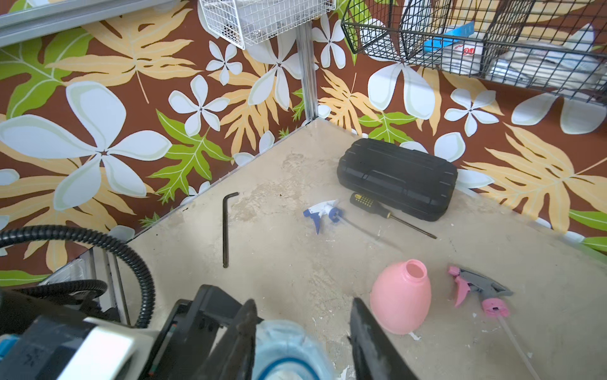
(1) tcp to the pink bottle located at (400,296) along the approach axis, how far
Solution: 13.3 centimeters or so.
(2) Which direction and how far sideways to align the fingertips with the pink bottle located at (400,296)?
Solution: Close to 12.9 centimeters right.
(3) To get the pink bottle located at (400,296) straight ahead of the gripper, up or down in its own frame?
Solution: Move down.
